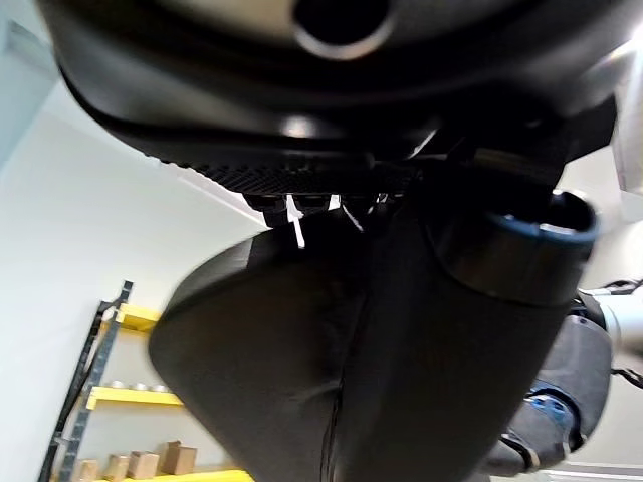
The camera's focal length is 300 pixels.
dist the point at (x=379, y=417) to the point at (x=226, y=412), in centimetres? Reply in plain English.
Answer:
Going straight from the point at (x=379, y=417) to the point at (x=226, y=412) covers 6.4 centimetres.
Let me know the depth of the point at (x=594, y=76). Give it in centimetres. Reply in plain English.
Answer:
In camera coordinates, the point at (x=594, y=76) has a depth of 4.6 centimetres.
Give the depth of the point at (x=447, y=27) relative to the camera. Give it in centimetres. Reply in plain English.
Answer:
The camera sees the point at (x=447, y=27) at a depth of 4.4 centimetres.
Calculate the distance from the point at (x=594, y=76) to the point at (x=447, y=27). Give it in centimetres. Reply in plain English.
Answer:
From the point at (x=594, y=76) to the point at (x=447, y=27) it is 2.4 centimetres.
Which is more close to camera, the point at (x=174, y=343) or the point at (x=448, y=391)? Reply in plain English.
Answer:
For the point at (x=174, y=343) versus the point at (x=448, y=391), closer to the camera is the point at (x=448, y=391).
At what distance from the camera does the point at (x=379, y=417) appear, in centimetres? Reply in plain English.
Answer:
The point at (x=379, y=417) appears at a camera distance of 7.3 centimetres.
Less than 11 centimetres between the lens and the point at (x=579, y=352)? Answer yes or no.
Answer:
No
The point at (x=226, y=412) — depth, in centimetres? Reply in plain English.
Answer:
The camera is separated from the point at (x=226, y=412) by 11.0 centimetres.
